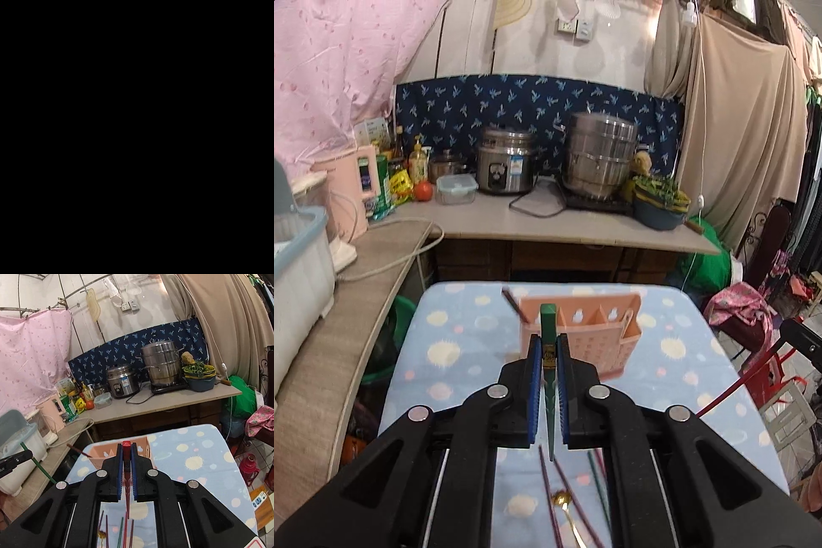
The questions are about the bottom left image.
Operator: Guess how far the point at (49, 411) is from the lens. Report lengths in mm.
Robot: 749 mm
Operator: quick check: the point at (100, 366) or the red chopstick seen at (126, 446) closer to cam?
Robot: The red chopstick seen at (126, 446)
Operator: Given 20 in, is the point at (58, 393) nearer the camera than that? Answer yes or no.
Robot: No
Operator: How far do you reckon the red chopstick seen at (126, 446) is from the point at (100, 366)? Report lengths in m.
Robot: 1.324 m
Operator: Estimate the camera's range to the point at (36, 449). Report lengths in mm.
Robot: 478 mm
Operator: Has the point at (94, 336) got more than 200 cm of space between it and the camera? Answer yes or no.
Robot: No
